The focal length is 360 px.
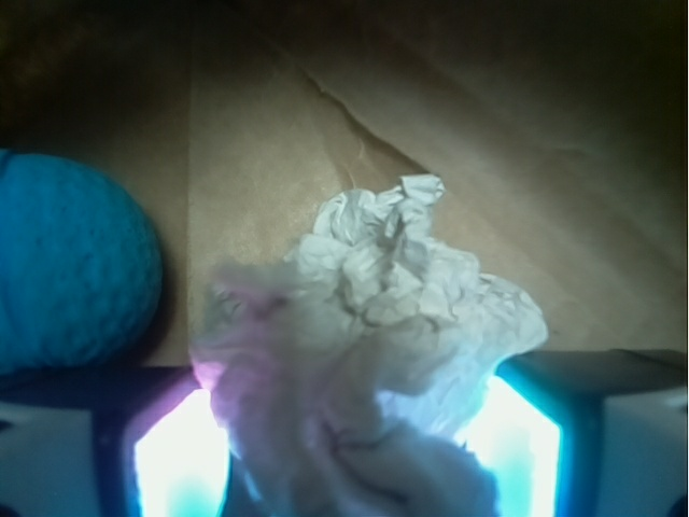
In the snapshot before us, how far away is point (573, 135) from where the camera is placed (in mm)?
82

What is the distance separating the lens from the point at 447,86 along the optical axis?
0.277 ft

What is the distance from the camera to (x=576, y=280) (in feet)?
0.28

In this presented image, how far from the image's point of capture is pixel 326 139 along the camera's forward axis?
8.8 cm

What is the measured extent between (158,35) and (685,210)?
0.453 feet

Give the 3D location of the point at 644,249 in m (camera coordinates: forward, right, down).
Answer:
(0.082, 0.079, -0.004)

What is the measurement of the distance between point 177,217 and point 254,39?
4.9cm

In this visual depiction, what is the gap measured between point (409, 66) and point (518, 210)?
0.147 ft

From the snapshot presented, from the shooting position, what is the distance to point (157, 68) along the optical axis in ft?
0.28

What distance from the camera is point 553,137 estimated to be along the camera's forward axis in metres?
0.08

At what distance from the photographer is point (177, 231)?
0.08 meters

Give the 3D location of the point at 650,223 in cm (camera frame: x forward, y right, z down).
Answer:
(8.1, 8.0, -1.0)

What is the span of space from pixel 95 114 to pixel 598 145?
0.12 metres

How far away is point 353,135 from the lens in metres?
0.09

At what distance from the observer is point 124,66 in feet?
0.27

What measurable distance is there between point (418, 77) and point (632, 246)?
67 mm

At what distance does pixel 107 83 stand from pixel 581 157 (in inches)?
4.63

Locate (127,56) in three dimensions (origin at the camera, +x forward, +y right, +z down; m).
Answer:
(0.082, -0.049, -0.051)
